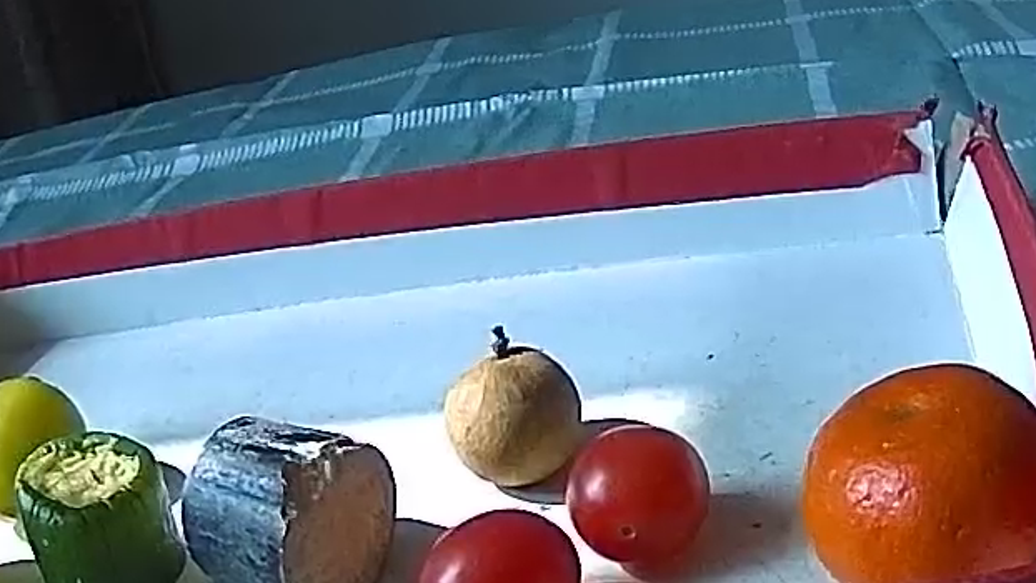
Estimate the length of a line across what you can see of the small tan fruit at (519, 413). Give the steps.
Real size ≈ 2.9 cm
Opposite edges: (473, 474), (558, 363)
Size in pixels = √((558 − 473)² + (474 − 363)²) = 140 px
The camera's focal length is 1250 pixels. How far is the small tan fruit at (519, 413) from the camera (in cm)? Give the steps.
Distance from the camera = focal length × real size / size in pixels = 1250 × 2.9 / 140 = 25.9 cm
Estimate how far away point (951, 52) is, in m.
0.481
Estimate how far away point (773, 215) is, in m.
0.331
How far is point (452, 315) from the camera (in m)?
0.333
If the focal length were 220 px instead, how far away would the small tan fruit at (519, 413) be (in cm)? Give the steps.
Distance from the camera = focal length × real size / size in pixels = 220 × 2.9 / 140 = 4.6 cm
